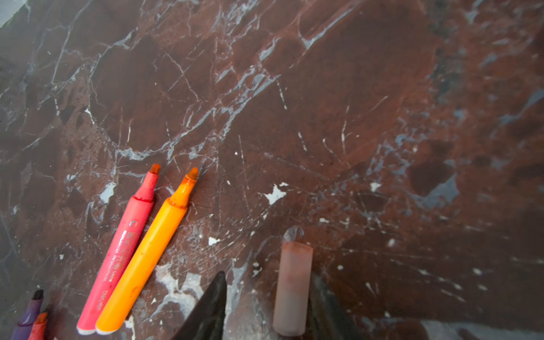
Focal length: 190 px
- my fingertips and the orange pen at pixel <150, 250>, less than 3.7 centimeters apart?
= nope
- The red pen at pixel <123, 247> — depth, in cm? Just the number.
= 13.7
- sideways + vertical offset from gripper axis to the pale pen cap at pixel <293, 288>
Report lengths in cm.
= right 1.5, down 0.4
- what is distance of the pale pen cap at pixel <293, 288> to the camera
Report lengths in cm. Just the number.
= 9.6
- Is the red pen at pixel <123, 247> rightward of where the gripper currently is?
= nope
